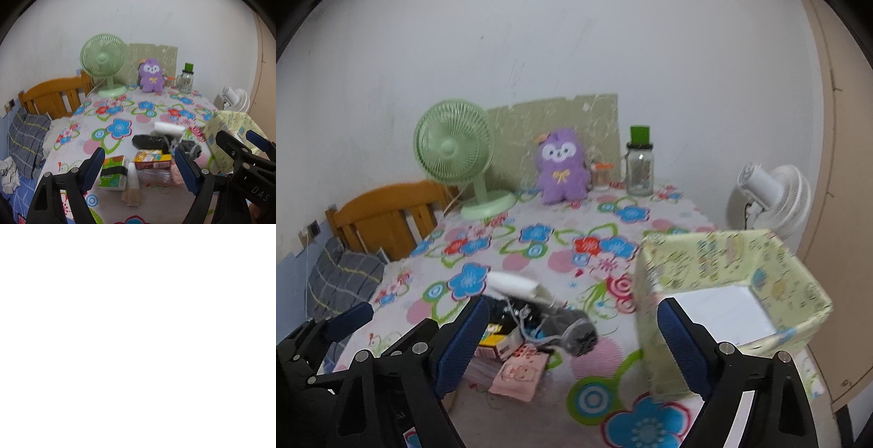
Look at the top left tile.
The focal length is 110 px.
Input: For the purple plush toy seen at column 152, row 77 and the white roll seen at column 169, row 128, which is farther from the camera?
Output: The purple plush toy
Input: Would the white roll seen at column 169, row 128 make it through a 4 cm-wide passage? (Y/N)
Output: Y
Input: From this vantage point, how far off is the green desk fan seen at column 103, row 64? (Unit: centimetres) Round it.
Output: 39 cm
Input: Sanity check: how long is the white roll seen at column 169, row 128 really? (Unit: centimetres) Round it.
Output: 6 cm
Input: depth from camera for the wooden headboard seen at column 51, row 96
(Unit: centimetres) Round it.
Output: 62 cm
